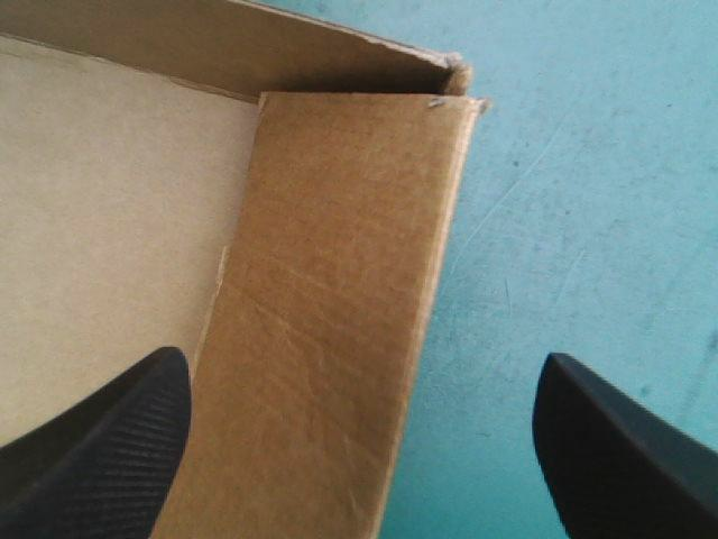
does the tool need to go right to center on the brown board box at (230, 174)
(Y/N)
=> N
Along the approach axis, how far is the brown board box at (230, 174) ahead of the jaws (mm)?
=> 130
